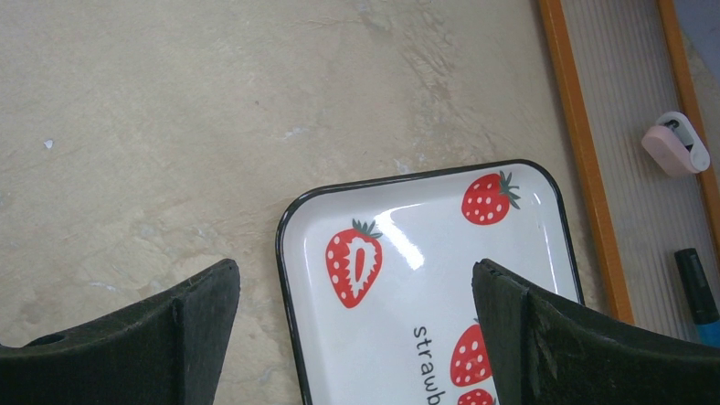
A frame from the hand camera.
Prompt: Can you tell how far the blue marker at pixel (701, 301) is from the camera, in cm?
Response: 38.6

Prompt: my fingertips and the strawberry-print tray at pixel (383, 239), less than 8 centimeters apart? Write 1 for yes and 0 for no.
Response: 0

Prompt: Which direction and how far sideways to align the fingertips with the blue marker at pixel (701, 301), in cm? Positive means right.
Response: 33.8

